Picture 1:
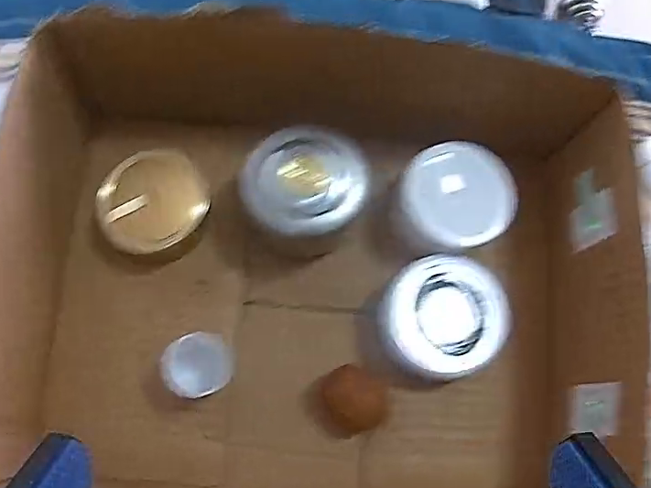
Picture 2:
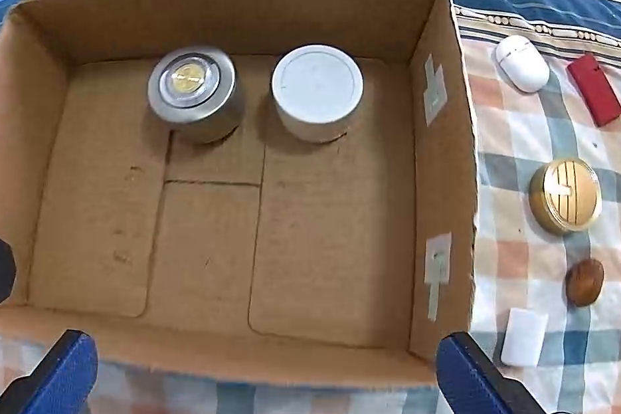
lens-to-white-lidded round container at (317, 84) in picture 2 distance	27.8cm
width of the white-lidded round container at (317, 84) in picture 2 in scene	6.6cm
